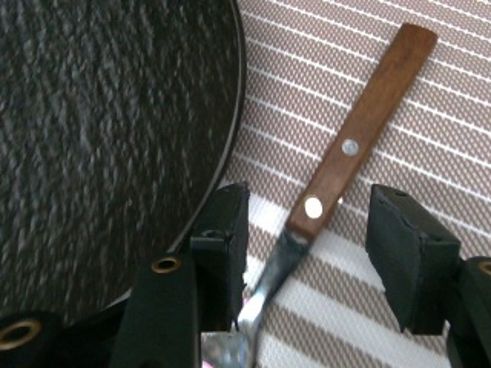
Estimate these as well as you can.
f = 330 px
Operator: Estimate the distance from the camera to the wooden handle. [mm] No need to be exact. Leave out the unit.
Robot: 134
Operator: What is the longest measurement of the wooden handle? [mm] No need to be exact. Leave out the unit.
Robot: 98
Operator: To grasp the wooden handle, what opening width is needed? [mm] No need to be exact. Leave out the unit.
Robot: 14
